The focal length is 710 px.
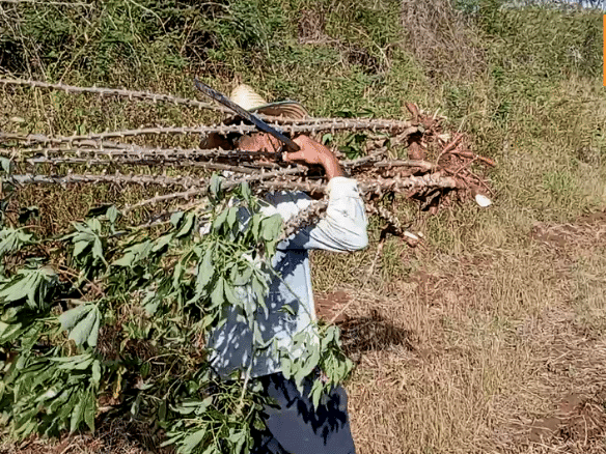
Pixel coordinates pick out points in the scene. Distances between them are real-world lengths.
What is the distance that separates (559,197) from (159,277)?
5667 mm

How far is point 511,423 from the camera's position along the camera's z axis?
3.32 m

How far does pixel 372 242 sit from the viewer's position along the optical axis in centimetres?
501

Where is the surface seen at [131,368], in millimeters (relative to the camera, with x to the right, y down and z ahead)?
(-487, 402, 2008)

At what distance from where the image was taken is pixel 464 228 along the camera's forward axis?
5626 millimetres

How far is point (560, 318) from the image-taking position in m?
4.42

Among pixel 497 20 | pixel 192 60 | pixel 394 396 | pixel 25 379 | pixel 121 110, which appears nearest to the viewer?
pixel 25 379

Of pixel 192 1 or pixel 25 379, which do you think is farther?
pixel 192 1

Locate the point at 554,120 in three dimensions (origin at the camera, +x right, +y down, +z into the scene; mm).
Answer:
(2734, -1155, 7702)

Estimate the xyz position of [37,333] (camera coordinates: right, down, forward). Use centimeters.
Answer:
(-59, 24, 157)

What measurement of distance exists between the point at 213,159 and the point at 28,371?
90cm

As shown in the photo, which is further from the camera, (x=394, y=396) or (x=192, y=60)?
(x=192, y=60)

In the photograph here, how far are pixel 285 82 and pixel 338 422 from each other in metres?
3.67

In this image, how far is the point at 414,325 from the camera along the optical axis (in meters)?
4.19

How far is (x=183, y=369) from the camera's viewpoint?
214 cm

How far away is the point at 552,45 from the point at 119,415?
8666 millimetres

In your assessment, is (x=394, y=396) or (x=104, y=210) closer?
(x=104, y=210)

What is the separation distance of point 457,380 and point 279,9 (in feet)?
12.7

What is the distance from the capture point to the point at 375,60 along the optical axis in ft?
24.1

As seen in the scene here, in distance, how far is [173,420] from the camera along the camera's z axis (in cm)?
214

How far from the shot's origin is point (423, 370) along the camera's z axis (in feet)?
11.9

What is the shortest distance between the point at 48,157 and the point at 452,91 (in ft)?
17.0

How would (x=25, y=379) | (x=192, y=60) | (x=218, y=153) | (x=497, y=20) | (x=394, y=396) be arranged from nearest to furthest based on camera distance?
(x=25, y=379) → (x=218, y=153) → (x=394, y=396) → (x=192, y=60) → (x=497, y=20)
